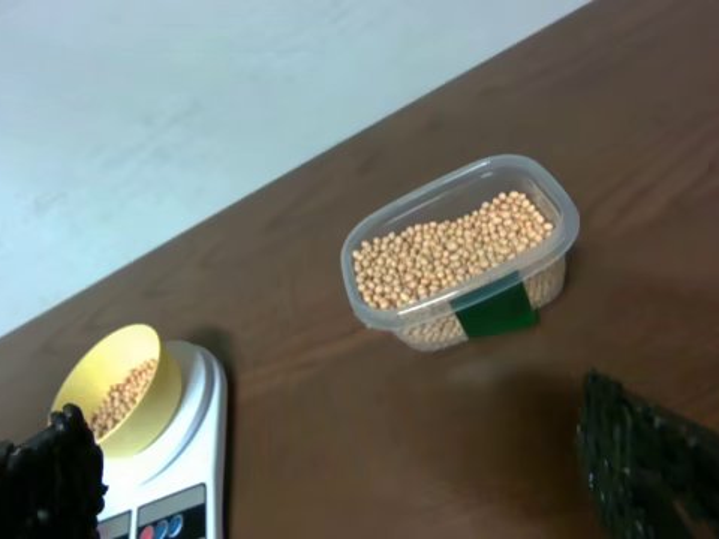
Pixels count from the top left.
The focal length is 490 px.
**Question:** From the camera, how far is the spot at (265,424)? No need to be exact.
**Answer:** 40 cm.

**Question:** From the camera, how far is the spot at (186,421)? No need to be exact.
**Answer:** 39 cm.

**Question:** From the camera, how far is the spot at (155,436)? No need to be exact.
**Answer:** 38 cm.

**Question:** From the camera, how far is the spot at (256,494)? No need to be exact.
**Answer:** 36 cm.

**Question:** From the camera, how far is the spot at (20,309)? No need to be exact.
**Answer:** 74 cm.

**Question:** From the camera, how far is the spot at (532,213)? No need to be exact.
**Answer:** 36 cm.

